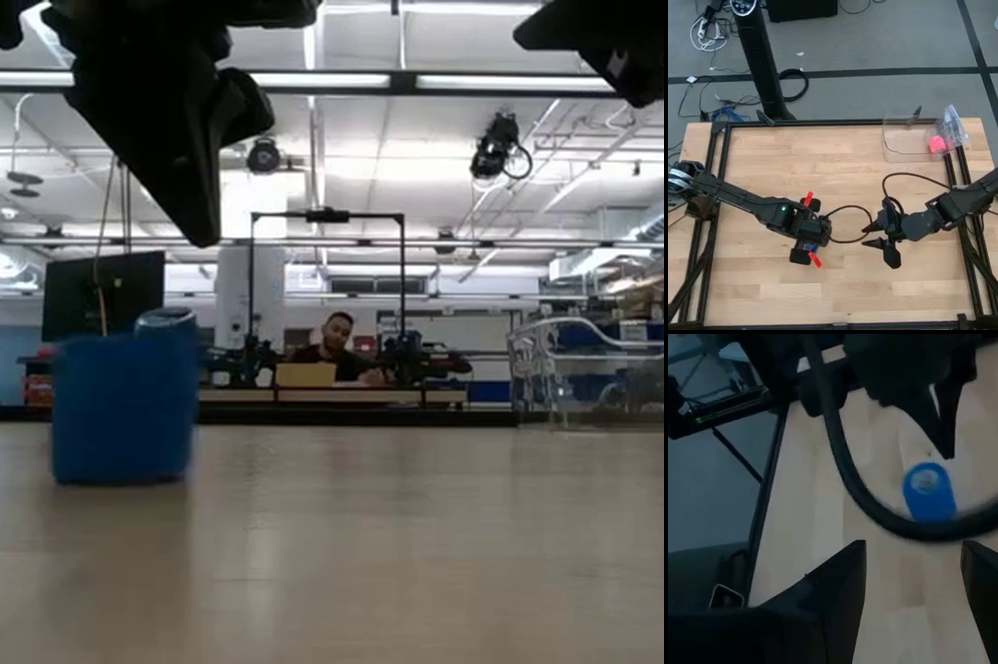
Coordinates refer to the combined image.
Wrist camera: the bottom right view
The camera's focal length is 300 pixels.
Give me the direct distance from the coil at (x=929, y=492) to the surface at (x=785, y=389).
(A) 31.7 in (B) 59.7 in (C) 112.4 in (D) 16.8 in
(D)

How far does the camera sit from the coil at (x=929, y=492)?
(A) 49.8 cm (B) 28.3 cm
(B)

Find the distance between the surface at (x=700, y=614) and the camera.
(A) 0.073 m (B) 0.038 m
(B)

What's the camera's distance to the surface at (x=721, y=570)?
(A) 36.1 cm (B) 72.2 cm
(A)

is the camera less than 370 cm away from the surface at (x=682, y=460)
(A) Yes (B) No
(A)

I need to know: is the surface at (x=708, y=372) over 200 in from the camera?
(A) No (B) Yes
(A)

